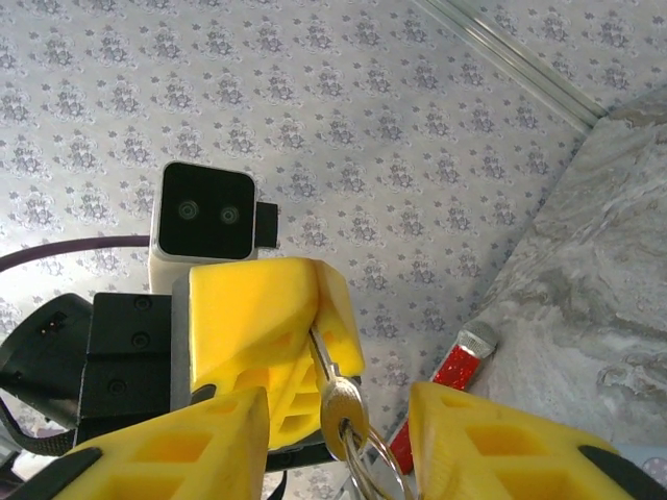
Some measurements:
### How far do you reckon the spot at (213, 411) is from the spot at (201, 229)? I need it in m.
about 0.116 m

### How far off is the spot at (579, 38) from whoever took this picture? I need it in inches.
about 25.0 in

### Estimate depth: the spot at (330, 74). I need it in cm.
about 71.2 cm

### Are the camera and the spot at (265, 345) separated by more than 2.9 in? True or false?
true

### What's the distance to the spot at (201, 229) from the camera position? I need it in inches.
about 7.1 in

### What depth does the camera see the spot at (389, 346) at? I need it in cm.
about 71.0 cm

